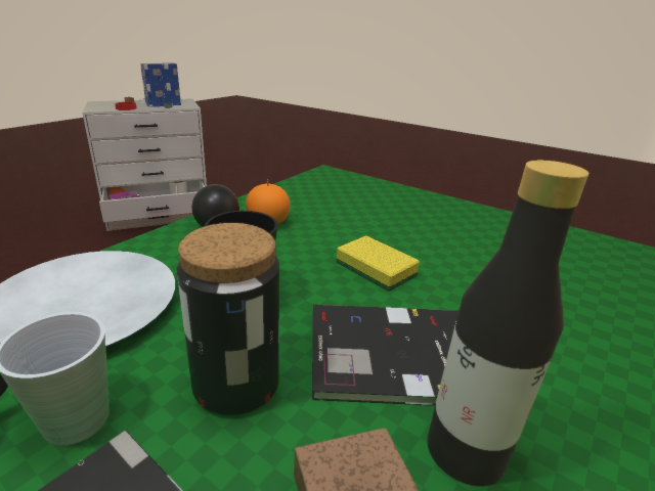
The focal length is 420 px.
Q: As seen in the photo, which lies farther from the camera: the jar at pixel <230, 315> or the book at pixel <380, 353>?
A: The book
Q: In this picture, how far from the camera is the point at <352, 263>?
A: About 56.9 centimetres
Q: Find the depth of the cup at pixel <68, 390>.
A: About 28.7 centimetres
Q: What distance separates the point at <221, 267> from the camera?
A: About 28.5 centimetres
